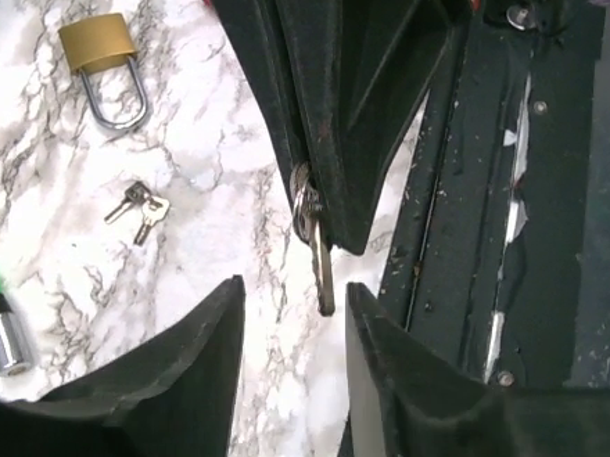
Q: If the arm reached for the image centre instead of the key at (137, 193), which way would it need to shift to reach the key at (137, 193), right or left?
A: left
Q: Would a small pan to the left move the brass padlock closer to the edge of the picture?
A: no
Q: Suppose the left side of the image were blacked out. Would the brass padlock be hidden?
A: yes
